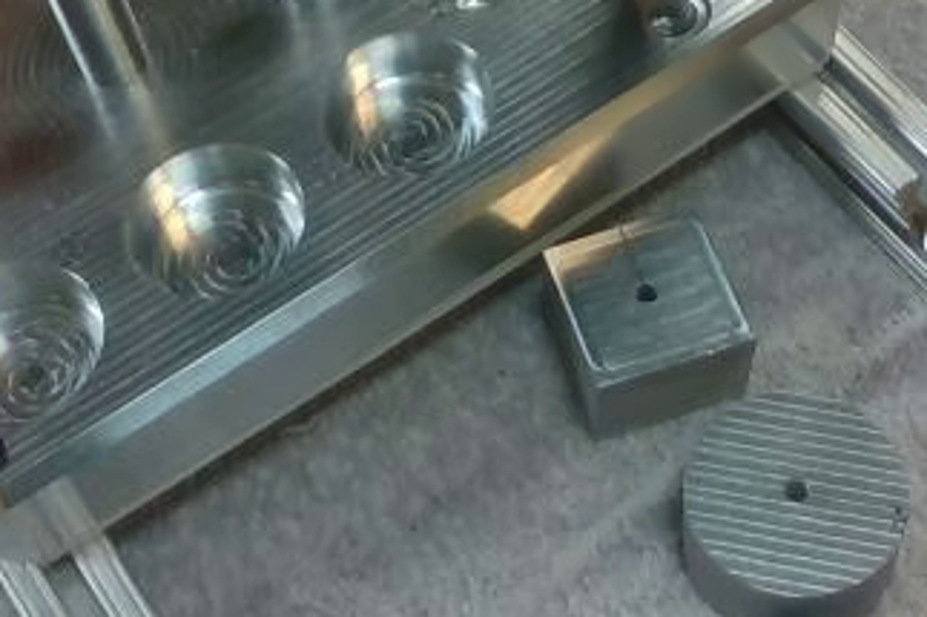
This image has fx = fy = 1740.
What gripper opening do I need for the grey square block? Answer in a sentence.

The grey square block is roughly 1.6 inches across.

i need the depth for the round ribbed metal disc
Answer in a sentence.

The camera sees the round ribbed metal disc at a depth of 15.1 inches.

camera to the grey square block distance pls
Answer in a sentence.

The distance between the camera and the grey square block comes out to 15.9 inches.

